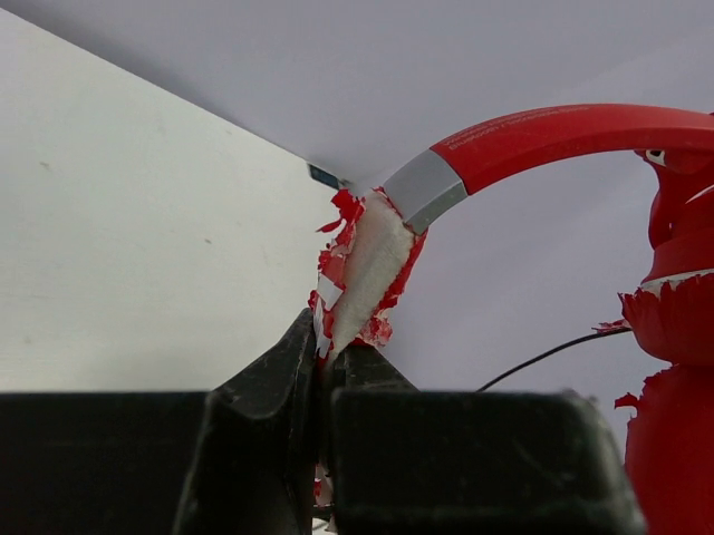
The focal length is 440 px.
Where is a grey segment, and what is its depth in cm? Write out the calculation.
Pixel: (425, 188)
Edges: (400, 210), (451, 168)
Span in pixels = √((451 - 400)² + (210 - 168)²) = 66 px
True span ≈ 1.4 cm
Distance = focal length × true span / span in pixels = 440 × 1.4 / 66 = 9.3 cm
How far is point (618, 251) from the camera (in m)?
0.741
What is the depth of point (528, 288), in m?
0.812
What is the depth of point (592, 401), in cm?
73.4
